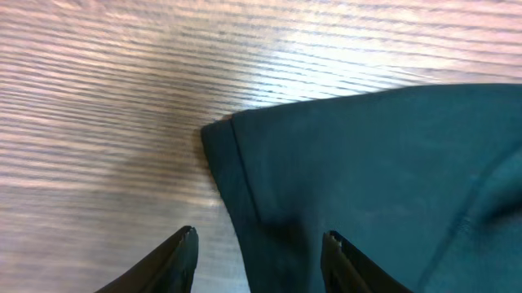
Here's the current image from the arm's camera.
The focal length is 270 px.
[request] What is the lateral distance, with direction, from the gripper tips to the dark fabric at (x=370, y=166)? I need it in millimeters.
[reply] Just about 57 mm to the right.
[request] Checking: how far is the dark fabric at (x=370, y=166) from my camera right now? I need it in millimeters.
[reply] Looks like 138 mm.
